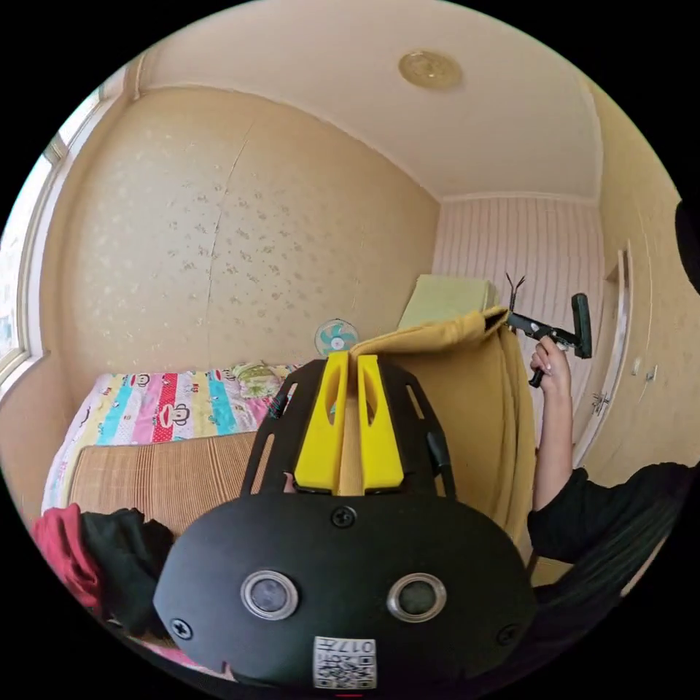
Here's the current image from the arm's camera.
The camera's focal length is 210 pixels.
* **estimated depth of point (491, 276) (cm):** 230
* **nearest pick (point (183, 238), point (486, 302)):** point (183, 238)
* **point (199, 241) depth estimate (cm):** 119
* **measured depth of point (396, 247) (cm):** 234
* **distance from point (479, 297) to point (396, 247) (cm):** 120
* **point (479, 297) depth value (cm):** 219
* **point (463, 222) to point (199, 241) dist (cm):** 323
